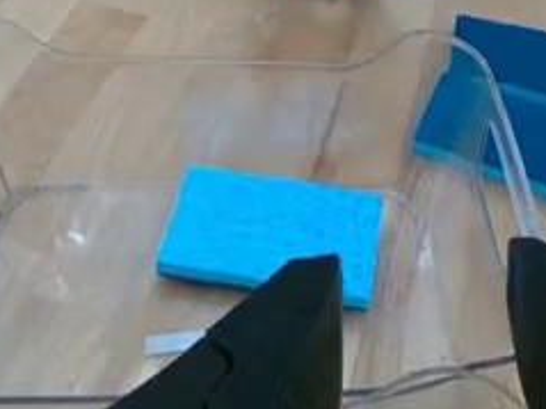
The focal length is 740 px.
Query: please estimate depth for the spot at <229, 378>
Answer in centimetres. No need to be exact.
Result: 7
Query: please estimate depth for the spot at <499, 378>
Answer in centimetres. No need to be exact.
Result: 35
Query: please estimate depth for the spot at <279, 364>
Answer in centimetres. No need to be exact.
Result: 7
Query: please estimate depth for the spot at <492, 138>
Answer in centimetres. No need to be exact.
Result: 44
